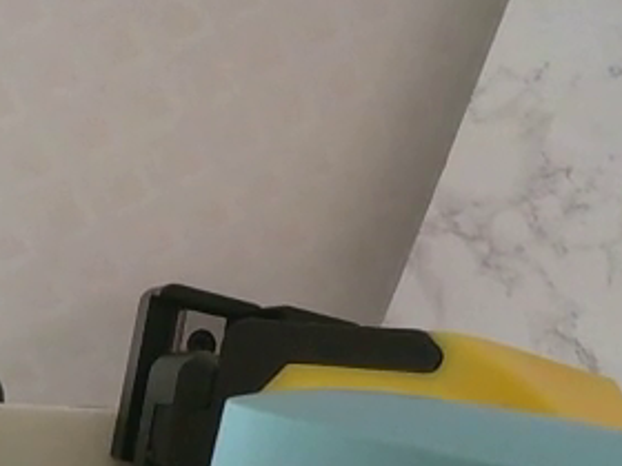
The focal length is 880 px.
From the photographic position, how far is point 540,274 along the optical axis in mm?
583

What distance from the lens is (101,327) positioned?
698 millimetres

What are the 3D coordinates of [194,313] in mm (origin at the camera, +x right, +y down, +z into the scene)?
(-23, 16, 168)

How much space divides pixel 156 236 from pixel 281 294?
125mm

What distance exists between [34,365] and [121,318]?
0.077m

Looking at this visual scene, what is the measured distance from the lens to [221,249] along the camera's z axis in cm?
72.6

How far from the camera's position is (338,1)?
71.7cm

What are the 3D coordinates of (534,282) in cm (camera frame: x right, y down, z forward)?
(14.7, 3.4, 58.4)

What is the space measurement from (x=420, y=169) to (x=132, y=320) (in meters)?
0.285

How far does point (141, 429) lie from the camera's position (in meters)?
0.151

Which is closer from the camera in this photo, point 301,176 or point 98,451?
point 98,451

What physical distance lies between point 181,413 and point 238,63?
576 millimetres

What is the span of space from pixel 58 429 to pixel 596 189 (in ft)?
1.532

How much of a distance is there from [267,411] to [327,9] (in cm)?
66.6

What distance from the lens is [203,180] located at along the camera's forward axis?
705 mm

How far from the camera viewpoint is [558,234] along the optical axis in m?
0.578

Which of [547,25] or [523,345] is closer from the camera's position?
[523,345]

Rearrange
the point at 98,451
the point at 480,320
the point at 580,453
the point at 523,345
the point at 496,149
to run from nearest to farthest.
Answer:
the point at 580,453 → the point at 98,451 → the point at 523,345 → the point at 480,320 → the point at 496,149

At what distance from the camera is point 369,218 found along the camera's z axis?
2.552 feet

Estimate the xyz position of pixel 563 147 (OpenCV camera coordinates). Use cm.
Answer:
(16.8, -5.6, 59.9)

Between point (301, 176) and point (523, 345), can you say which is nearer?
point (523, 345)

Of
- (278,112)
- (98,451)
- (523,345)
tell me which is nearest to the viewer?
(98,451)

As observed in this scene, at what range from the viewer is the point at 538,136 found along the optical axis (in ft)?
2.043
